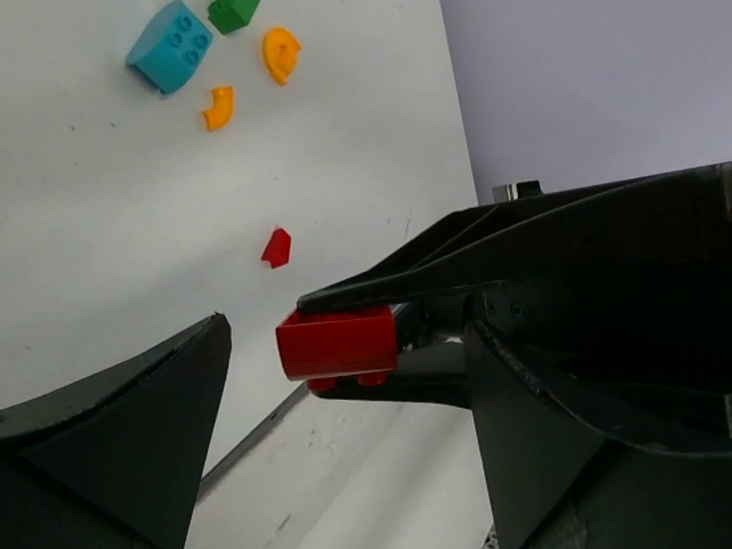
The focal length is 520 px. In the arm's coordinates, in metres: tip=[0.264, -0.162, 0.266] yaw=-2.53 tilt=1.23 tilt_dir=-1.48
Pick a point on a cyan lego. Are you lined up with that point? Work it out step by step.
Cyan lego: at (168, 53)
Where the gripper would land, going straight down: (338, 326)
Offset right in the image ≈ 0.078 m, after correcting for the viewing angle (in raw pixels, the point is left of the landing spot)
Offset up in the image ≈ 0.175 m
Image right, in the arm's axes = (cos(yaw), sin(yaw)) = (cos(-2.53), sin(-2.53)) = (-0.819, -0.574)
Image up, in the arm's axes = (-sin(yaw), cos(yaw)) = (0.574, -0.819)
Move = offset right · image right + offset up · image up = 0.078 · (-0.819, -0.574) + 0.175 · (0.574, -0.819) = (0.037, -0.188) m
Target = tip + move = (0.264, -0.162) + (0.037, -0.188) = (0.301, -0.350) m
Distance to move = √(0.037² + (-0.188)²) = 0.192 m
Lined up (within 0.02 m)? 0.192 ≥ 0.02, so no
